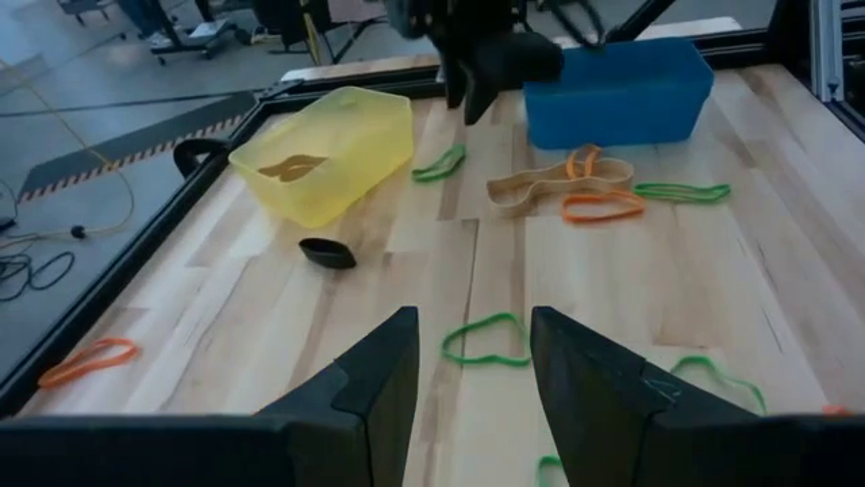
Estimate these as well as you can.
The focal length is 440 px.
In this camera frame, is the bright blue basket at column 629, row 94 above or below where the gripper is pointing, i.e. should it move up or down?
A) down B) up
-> B
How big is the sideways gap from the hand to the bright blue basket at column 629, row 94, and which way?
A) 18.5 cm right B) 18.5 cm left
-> A
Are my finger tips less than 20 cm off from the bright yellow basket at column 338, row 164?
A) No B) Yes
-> A
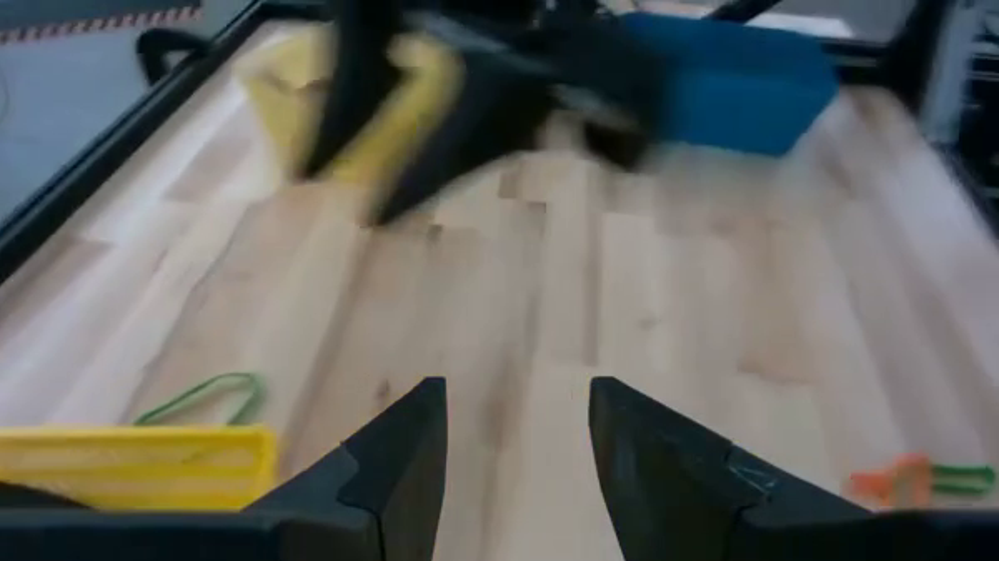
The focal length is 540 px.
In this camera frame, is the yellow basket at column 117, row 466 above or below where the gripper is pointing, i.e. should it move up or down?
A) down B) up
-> A
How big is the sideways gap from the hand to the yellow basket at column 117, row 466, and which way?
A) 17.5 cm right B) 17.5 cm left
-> B
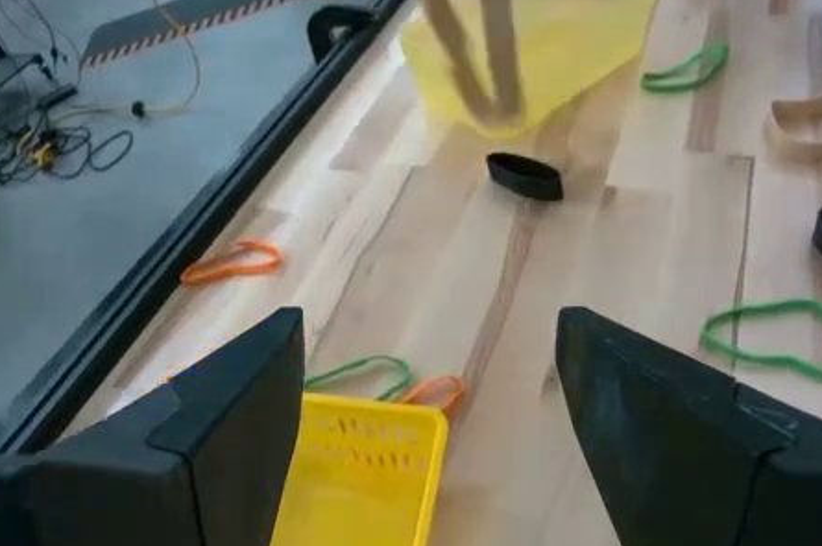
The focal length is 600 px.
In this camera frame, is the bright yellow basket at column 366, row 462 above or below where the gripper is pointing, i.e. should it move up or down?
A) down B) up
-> A
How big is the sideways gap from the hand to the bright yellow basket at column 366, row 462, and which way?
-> 1.7 cm left
